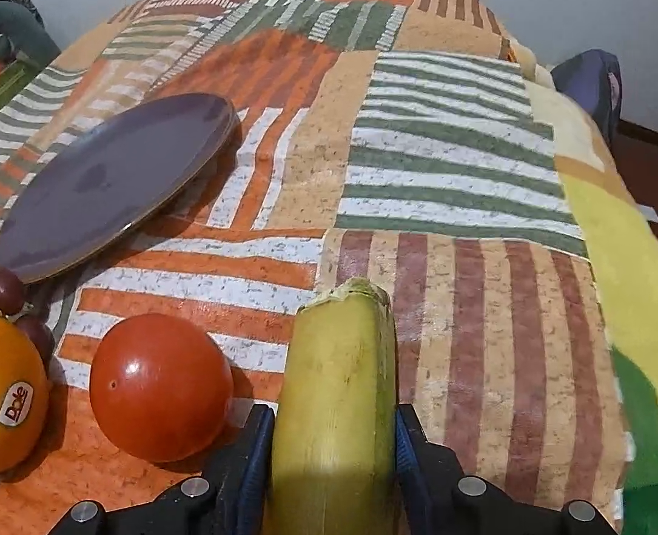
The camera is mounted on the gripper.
Input: Depth estimate for the spot at (502, 387), please. (in m) Use a full sentence.
Output: In camera coordinates, the spot at (502, 387) has a depth of 0.117 m.
Input: whats closer to the camera the spot at (241, 237) or the spot at (510, 374)
Use a full sentence.
Output: Looking at the spot at (241, 237) and the spot at (510, 374), the camera sits closer to the spot at (510, 374).
Input: Is the spot at (299, 212) less than 0.4 m from the camera?
Output: yep
Input: Identify whichever of the spot at (343, 314) and the spot at (29, 273) lies farther from the camera. Use a full sentence.
Output: Between the spot at (29, 273) and the spot at (343, 314), the one that lies farther from the camera is the spot at (29, 273).
Input: What's the z-distance of the spot at (273, 256) from the camera in m? Use a full sentence.
Output: The depth of the spot at (273, 256) is 0.161 m.
